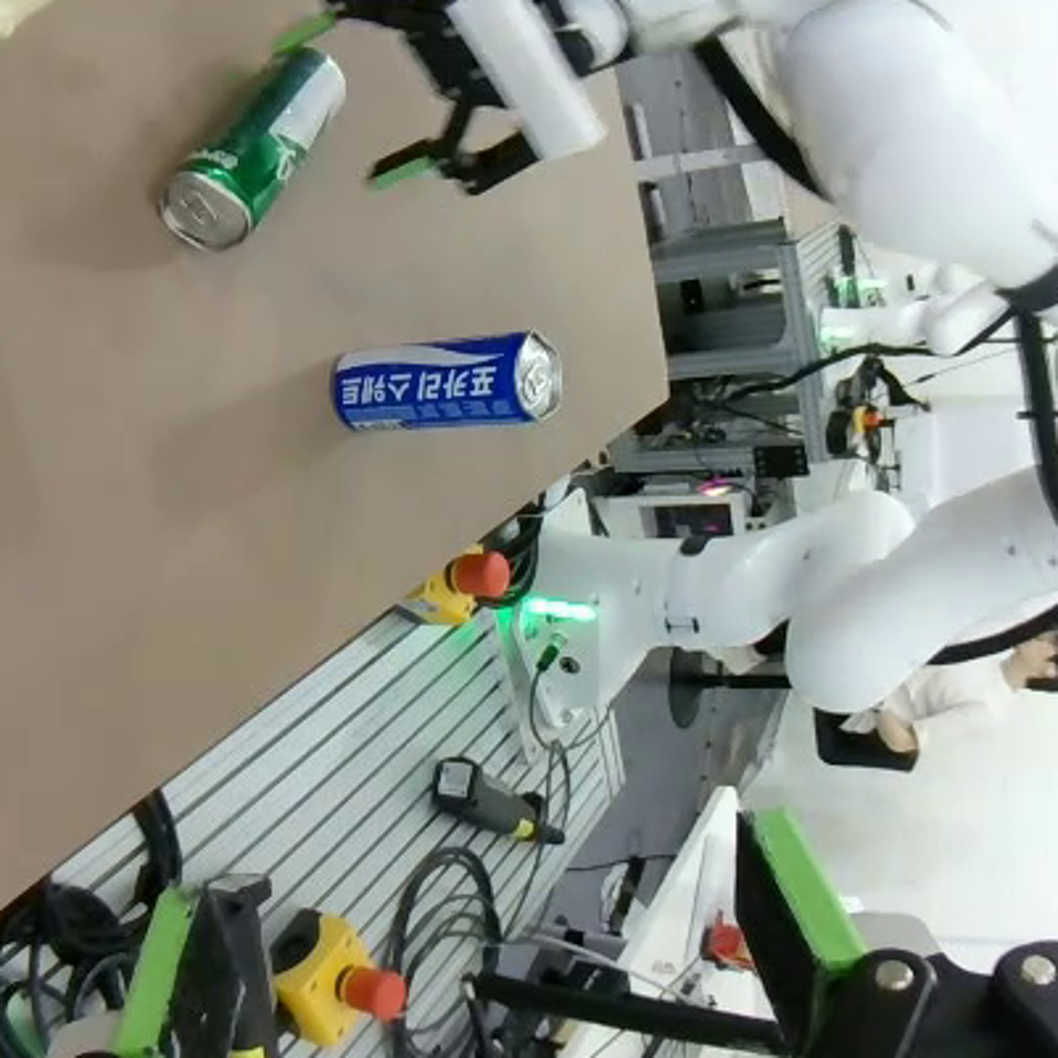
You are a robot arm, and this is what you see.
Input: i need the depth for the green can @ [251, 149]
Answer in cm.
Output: 41.5 centimetres.
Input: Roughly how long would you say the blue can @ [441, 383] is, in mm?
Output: 141 millimetres.
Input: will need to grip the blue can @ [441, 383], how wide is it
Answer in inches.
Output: 2.1 inches.
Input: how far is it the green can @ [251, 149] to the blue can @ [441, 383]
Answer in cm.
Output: 17.3 centimetres.
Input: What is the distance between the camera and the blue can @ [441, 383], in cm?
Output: 53.0 centimetres.
